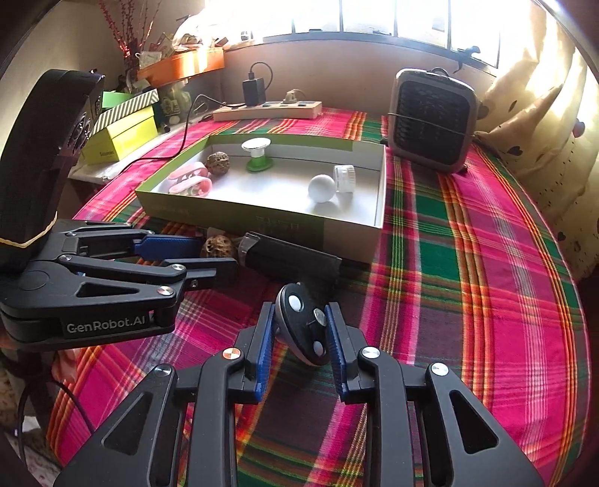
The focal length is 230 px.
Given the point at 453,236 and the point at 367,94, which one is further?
the point at 367,94

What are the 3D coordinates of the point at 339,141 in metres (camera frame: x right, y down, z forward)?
(0.047, -0.125, 0.240)

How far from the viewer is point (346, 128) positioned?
371 mm

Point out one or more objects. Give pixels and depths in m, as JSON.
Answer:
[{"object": "oval black-and-white gadget", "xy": [303, 330], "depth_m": 0.104}]

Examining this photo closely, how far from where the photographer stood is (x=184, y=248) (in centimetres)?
15.8

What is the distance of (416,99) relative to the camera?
21.0 cm

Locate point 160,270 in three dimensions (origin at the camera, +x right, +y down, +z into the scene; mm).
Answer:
(-65, 9, 95)

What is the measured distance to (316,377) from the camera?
0.371 ft

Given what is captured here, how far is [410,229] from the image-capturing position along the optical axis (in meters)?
0.186

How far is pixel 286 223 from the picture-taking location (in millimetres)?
158

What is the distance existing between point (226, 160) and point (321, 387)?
10.03 inches

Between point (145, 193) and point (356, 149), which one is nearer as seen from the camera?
point (145, 193)

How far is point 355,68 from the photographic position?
43.6 centimetres

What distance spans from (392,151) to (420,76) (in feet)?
0.393

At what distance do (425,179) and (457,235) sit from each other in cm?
9.9

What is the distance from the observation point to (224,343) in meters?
0.128

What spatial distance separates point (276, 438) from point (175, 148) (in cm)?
45.6

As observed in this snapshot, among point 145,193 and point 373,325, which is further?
point 145,193
